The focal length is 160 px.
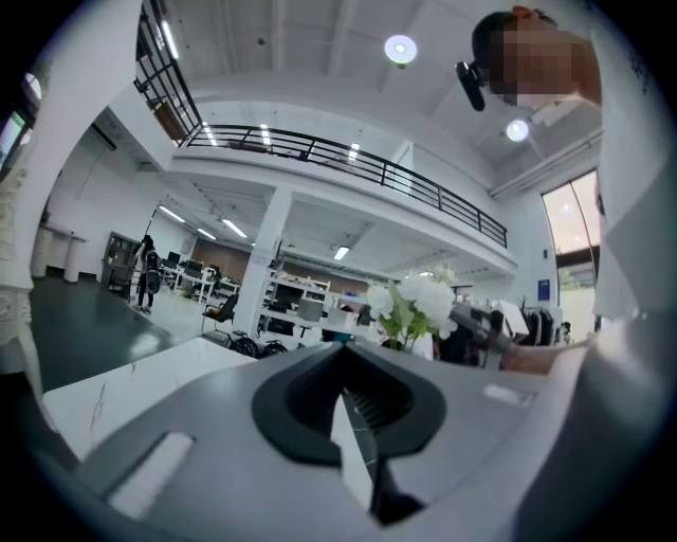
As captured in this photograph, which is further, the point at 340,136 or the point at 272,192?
the point at 340,136

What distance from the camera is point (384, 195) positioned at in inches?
89.04

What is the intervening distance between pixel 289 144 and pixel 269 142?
421 millimetres

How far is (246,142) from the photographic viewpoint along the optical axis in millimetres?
2243

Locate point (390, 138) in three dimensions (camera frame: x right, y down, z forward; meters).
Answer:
(1.648, -4.257, 4.241)

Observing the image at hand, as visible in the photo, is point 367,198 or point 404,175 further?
point 404,175

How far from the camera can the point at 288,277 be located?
210.0cm

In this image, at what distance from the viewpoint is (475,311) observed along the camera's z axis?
0.21 m

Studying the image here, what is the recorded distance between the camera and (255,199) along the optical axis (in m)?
2.96

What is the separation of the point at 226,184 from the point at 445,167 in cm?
508.6

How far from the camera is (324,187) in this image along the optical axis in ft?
7.05

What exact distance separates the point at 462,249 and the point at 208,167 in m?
4.68

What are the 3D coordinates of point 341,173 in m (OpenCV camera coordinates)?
(0.012, -1.411, 2.159)

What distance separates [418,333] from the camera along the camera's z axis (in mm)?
195

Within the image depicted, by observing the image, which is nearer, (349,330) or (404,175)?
(349,330)

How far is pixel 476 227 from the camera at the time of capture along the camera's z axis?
3127mm

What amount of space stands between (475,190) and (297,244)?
592.3 centimetres

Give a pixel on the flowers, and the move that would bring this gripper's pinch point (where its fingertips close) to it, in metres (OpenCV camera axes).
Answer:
(418, 301), offset (0.087, -0.014, 0.071)
